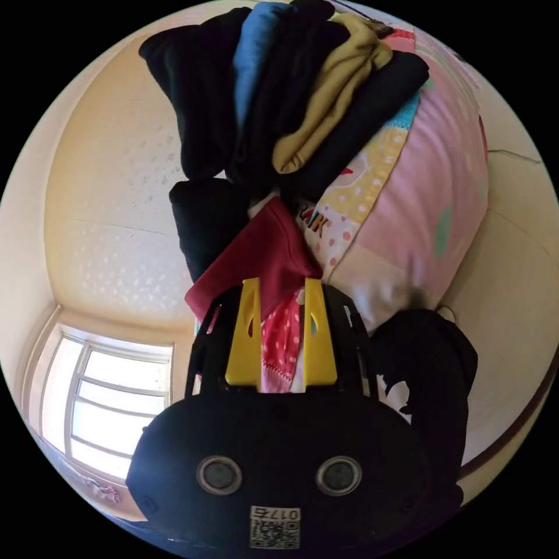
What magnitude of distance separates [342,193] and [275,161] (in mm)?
110

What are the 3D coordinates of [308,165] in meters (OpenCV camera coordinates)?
(0.044, -0.185, 0.212)

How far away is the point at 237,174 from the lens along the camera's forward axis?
20.7cm

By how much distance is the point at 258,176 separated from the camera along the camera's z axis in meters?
0.22

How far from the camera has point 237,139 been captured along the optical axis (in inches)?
6.64

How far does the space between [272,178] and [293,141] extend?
7.1 cm

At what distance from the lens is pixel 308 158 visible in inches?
7.90

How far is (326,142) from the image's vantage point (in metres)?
0.18

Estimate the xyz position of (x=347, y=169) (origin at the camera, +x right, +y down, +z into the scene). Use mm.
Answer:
(97, -168, 194)

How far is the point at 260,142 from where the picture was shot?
0.586ft

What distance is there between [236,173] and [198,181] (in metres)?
0.06

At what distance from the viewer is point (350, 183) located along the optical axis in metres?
0.19

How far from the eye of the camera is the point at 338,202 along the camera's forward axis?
20.5cm

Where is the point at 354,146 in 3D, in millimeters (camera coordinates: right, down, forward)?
(104, -196, 169)

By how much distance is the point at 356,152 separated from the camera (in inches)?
6.99
